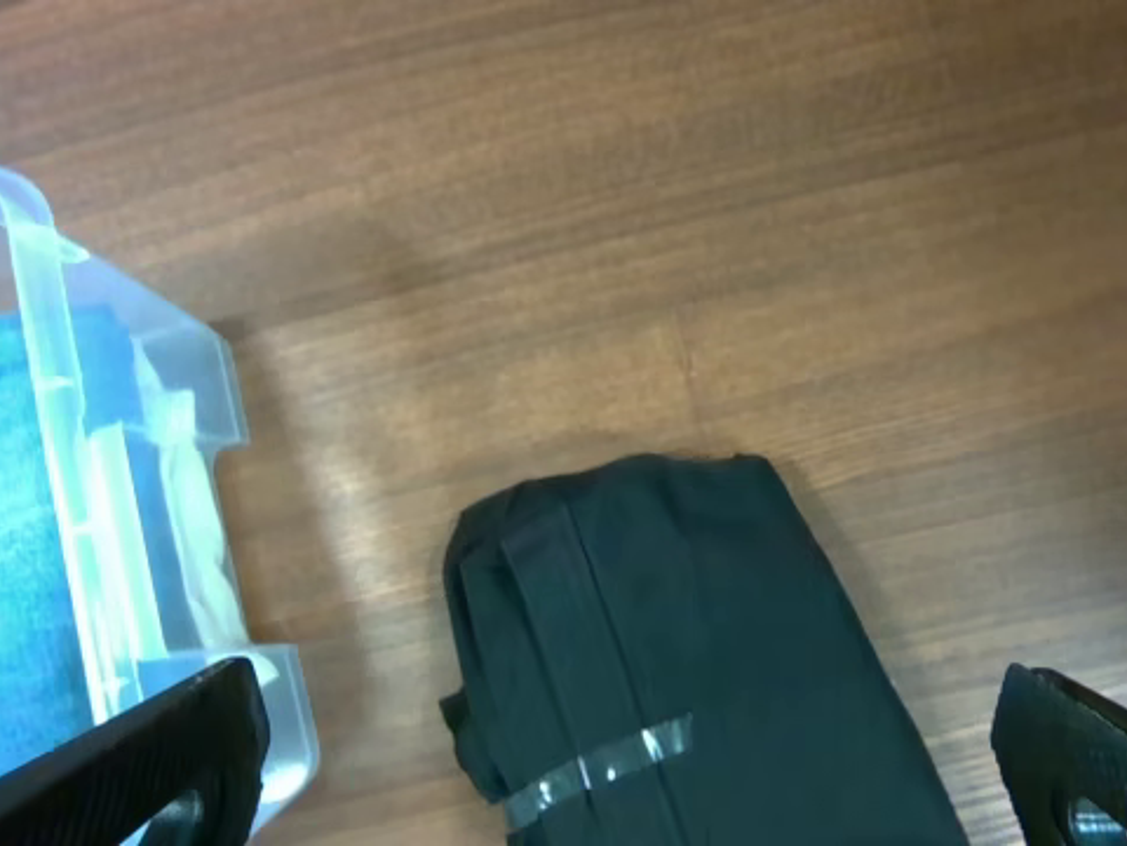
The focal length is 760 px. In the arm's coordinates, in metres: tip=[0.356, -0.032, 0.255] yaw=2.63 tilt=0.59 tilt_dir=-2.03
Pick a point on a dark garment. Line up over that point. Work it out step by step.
Dark garment: at (651, 609)
Spot straight below the gripper: (669, 591)
Error right in the picture ≈ -0.008 m
Error up in the picture ≈ -0.007 m
Picture right, in the arm's axes = (cos(yaw), sin(yaw)) = (cos(2.63), sin(2.63)) = (-0.872, 0.490)
Picture up, in the arm's axes = (-sin(yaw), cos(yaw)) = (-0.490, -0.872)
Move = error right × picture right + error up × picture up = -0.008 × (-0.872, 0.490) + (-0.007) × (-0.490, -0.872) = (0.010, 0.002) m
Target = tip + move = (0.356, -0.032) + (0.010, 0.002) = (0.366, -0.030) m
Length of the move = √(0.010² + 0.002²) = 0.010 m
Lined up to begin with (within 0.02 m)? 0.010 < 0.02, so yes
